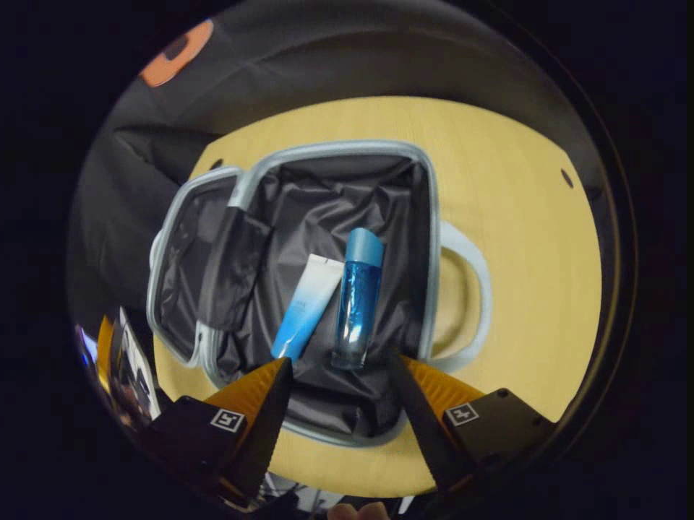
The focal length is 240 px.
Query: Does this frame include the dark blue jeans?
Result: no
Query: Compare the open suitcase at (434, 238) with the surface at (362, 342): which one is closer to the camera?
Result: open suitcase at (434, 238)
Query: depth of the surface at (437, 391)
[millimeters] Number only.
Result: 91
Query: Where in the image can you see the counter?
Result: (528, 238)
Query: Range to the surface at (345, 220), in millimeters? Number only.
Result: 261
